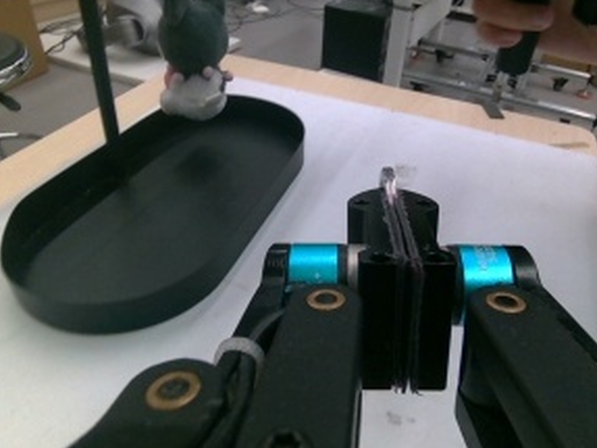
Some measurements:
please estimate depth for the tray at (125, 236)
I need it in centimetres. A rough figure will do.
The camera sees the tray at (125, 236) at a depth of 34 cm.
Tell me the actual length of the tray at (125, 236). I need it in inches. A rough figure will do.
Judging from the image, the tray at (125, 236) is about 11 in long.
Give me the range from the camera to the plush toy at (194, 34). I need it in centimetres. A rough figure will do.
The plush toy at (194, 34) is at a depth of 39 cm.
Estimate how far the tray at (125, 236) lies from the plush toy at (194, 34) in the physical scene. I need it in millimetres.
The vector from the plush toy at (194, 34) to the tray at (125, 236) has a length of 180 mm.
